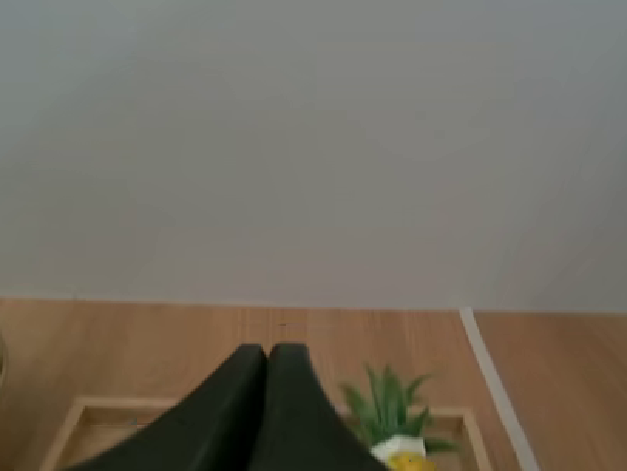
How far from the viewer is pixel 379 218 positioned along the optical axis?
511mm

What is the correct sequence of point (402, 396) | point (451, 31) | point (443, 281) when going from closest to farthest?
point (402, 396), point (451, 31), point (443, 281)

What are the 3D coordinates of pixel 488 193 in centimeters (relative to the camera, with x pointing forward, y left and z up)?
(50.0, -14.9, 3.6)

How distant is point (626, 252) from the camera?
0.527 metres

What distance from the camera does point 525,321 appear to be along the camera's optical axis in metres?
0.539

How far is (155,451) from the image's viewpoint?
0.236ft

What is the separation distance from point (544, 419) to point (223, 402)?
0.400 metres

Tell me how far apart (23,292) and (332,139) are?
310mm

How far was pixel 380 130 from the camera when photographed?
47.4 cm

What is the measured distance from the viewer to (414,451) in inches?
12.67

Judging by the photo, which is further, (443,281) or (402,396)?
(443,281)

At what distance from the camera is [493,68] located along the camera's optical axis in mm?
449

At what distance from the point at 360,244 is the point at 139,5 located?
258mm

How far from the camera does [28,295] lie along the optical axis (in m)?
0.547

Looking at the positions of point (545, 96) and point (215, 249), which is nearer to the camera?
point (545, 96)

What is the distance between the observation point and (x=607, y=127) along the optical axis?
0.472 meters

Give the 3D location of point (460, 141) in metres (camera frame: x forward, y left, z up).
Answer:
(0.478, -0.120, 0.077)

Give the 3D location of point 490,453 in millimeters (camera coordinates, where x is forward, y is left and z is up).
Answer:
(399, -118, -145)

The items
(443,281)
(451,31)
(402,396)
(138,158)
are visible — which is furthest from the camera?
(443,281)

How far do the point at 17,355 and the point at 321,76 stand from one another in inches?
12.58

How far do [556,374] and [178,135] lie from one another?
357 mm

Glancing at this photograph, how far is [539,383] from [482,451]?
0.391 feet

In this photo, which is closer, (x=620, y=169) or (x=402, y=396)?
(x=402, y=396)
